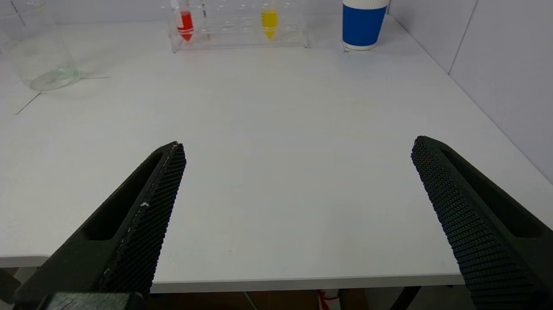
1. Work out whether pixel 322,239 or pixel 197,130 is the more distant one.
I think pixel 197,130.
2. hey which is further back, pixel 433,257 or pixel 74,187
Pixel 74,187 is more distant.
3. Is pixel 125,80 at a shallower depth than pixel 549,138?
nope
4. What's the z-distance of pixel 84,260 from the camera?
6.9 cm or so.
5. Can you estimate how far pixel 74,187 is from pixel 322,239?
It comes to 23.9 cm.
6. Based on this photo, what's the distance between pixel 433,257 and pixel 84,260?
They're about 23.1 cm apart.
